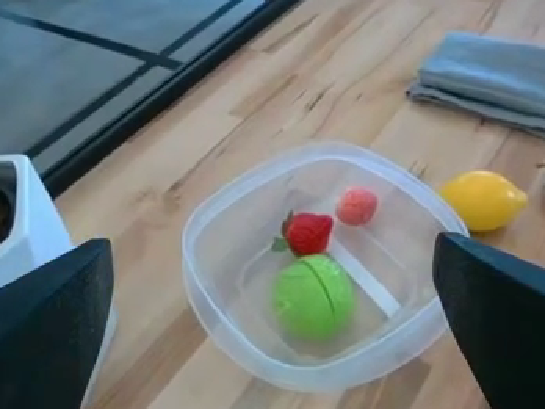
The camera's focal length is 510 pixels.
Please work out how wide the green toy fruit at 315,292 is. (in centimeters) 4.9 centimeters.
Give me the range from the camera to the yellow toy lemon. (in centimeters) 35.0 centimeters.
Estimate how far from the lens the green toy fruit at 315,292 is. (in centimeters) 31.0 centimeters.
